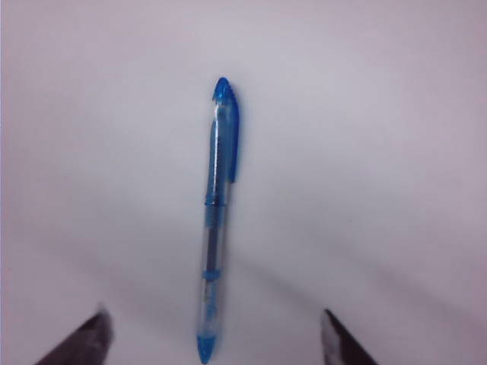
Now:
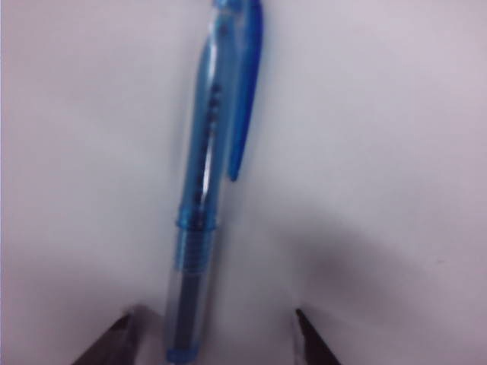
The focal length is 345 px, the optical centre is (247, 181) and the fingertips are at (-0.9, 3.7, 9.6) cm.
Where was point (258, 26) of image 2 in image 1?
[237, 111]
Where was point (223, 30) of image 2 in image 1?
[221, 113]
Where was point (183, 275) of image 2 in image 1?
[208, 229]
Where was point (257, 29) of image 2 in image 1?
[236, 112]
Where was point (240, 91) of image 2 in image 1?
[232, 140]
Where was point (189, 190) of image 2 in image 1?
[209, 186]
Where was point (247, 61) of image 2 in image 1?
[232, 127]
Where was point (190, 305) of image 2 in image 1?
[213, 248]
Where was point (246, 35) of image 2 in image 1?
[231, 115]
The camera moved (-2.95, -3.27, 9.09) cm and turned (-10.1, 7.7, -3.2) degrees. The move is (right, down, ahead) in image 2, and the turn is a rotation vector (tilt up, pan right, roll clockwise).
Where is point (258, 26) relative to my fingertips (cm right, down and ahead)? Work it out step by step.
Same point in image 1: (237, 111)
Lens distortion: small
With the camera's turn undone = (237, 111) rotated by (10.1, -7.7, 3.2) degrees = (194, 41)
Shift in x = 194 − 258 = -64 px
Pixels from centre = 194 − 247 = -53 px
Depth = (focal length × move right − pixels from centre × move ahead) ÷ shift = (345 × (-2.95) − (-53) × 9.09) ÷ (-64) = (-1017.75 − (-481.77)) ÷ (-64) = -535.98 ÷ (-64) = 8.4 cm
Right of the camera = (x − centre x) × depth ÷ focal length = (258 − 247) × 8.4 ÷ 345 = 0.3 cm
Down from the camera = (y − centre y) × depth ÷ focal length = (26 − 181) × 8.4 ÷ 345 = -3.8 cm
From the fingertips = (right, down, depth) − fingertips = (0.3, -3.8, 8.4) − (-0.9, 3.7, 9.6) = (1.2, -7.5, -1.2) cm
If I closed now, would that point be between the fingertips? no
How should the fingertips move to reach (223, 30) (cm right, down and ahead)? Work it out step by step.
Same point in image 1: (221, 113)
Lens distortion: small
With the camera's turn undone = (221, 113) rotated by (10.1, -7.7, 3.2) degrees = (177, 42)
Shift in x = 177 − 223 = -46 px
Pixels from centre = 177 − 247 = -70 px
Depth = (focal length × move right − pixels from centre × move ahead) ÷ shift = (345 × (-2.95) − (-70) × 9.09) ÷ (-46) = (-1017.75 − (-636.3)) ÷ (-46) = -381.45 ÷ (-46) = 8.3 cm
Right of the camera = (x − centre x) × depth ÷ focal length = (223 − 247) × 8.3 ÷ 345 = -0.6 cm
Down from the camera = (y − centre y) × depth ÷ focal length = (30 − 181) × 8.3 ÷ 345 = -3.6 cm
From the fingertips = (right, down, depth) − fingertips = (-0.6, -3.6, 8.3) − (-0.9, 3.7, 9.6) = (0.3, -7.3, -1.3) cm
If I closed now, would that point be between the fingertips? no
